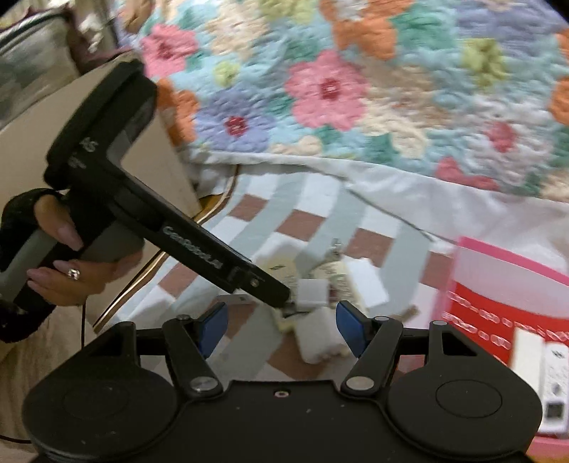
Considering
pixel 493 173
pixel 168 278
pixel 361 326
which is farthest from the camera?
pixel 168 278

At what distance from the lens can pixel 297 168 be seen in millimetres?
519

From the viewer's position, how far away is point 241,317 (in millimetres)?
379

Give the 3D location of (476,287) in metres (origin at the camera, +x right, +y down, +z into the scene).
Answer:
(0.267, 0.055, 0.286)

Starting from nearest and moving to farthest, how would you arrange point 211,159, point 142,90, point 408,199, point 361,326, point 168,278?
point 361,326
point 142,90
point 408,199
point 168,278
point 211,159

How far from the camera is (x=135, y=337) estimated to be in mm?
76

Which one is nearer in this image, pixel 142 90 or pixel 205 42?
pixel 142 90

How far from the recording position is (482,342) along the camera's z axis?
245 millimetres

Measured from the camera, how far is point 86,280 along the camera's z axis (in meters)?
0.14

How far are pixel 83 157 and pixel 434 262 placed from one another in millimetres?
445

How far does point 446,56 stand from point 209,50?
0.43 meters

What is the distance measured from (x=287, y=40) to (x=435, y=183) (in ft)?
1.16

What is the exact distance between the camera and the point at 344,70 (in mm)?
359

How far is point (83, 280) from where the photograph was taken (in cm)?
14.1

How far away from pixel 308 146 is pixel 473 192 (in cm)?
29.8

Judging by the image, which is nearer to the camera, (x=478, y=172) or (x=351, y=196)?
(x=478, y=172)

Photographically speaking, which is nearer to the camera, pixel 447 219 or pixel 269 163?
pixel 447 219

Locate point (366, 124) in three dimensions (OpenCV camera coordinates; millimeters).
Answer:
(140, -202, 387)

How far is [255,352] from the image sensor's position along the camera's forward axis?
0.34 metres

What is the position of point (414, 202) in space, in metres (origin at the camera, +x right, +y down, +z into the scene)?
(0.218, -0.072, 0.388)

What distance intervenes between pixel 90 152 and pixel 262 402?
0.466ft

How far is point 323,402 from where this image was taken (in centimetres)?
5.1

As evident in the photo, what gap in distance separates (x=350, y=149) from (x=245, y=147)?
0.21 m
